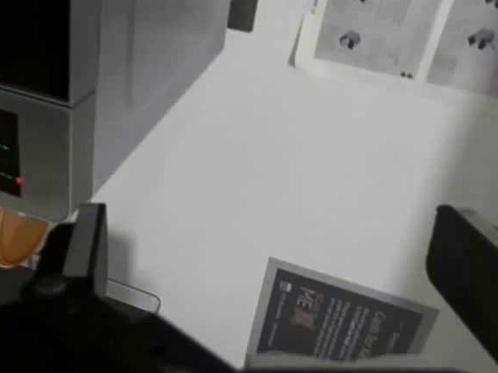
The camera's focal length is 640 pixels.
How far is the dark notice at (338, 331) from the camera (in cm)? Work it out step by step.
True span ≈ 23.5 cm
Opposite edges: (256, 311), (420, 352)
Apparent span = sqrt((420 - 256)^2 + (352 - 311)^2) = 169 px
Distance = focal length * true span / apparent span = 640 * 23.5 / 169 = 89.0 cm
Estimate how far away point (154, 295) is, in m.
1.023
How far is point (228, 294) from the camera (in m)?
0.971
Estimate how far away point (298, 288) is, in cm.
91.9
